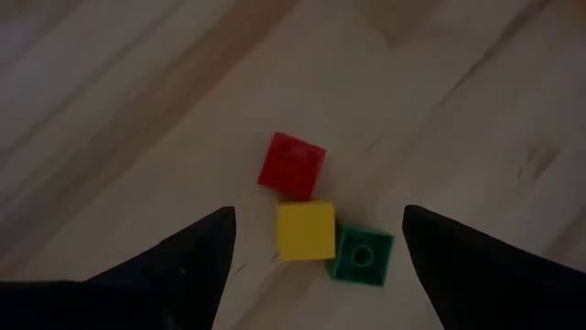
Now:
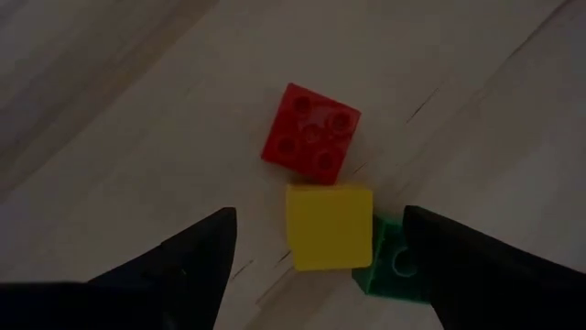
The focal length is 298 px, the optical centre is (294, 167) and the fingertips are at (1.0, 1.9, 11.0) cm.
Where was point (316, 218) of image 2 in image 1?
[295, 223]
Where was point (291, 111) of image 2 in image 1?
[278, 151]
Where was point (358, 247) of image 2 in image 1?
[325, 245]
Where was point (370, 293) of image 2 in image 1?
[336, 278]
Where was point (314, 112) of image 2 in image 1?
[294, 151]
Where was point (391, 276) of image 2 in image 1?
[351, 266]
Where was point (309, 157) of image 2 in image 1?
[291, 181]
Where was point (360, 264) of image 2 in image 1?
[327, 256]
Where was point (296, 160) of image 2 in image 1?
[281, 184]
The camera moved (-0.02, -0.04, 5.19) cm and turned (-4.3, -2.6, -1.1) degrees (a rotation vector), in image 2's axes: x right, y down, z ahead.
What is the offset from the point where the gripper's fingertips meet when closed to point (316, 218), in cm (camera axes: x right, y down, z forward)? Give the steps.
Match in image 1: (295, 223)
Lens distortion: small
Corrected for the turn = (295, 223) rotated by (4.3, 2.6, 1.1) degrees = (308, 200)
Shift in y = 200 − 218 = -18 px
Pixels from centre = 200 − 167 = 33 px
Depth = (focal length × move down − pixels from centre × move ahead) / shift = (298 × (-0.04) − 33 × 5.19) / (-18) = (-11.92 − 171.27) / (-18) = -183.19 / (-18) = 10.2 cm
Right of the camera = (x − centre x) × depth / focal length = (316 − 294) × 10.2 / 298 = 0.8 cm
Down from the camera = (y − centre y) × depth / focal length = (218 − 167) × 10.2 / 298 = 1.7 cm
From the fingertips = (right, down, depth) − fingertips = (0.8, 1.7, 10.2) − (1.0, 1.9, 11.0) = (-0.2, -0.2, -0.8) cm
Between the fingers? yes
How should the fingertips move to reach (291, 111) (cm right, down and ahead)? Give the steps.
Match in image 1: (278, 151)
Lens distortion: small
Corrected for the turn = (278, 151) rotated by (4.3, 2.6, 1.1) degrees = (292, 128)
Shift in y = 128 − 111 = 17 px
Pixels from centre = 128 − 167 = -39 px
Depth = (focal length × move down − pixels from centre × move ahead) / shift = (298 × (-0.04) − (-39) × 5.19) / 17 = (-11.92 − (-202.41)) / 17 = 190.49 / 17 = 11.2 cm
Right of the camera = (x − centre x) × depth / focal length = (291 − 294) × 11.2 / 298 = -0.1 cm
Down from the camera = (y − centre y) × depth / focal length = (111 − 167) × 11.2 / 298 = -2.1 cm
From the fingertips = (right, down, depth) − fingertips = (-0.1, -2.1, 11.2) − (1.0, 1.9, 11.0) = (-1.1, -4.0, 0.2) cm
Between the fingers? no
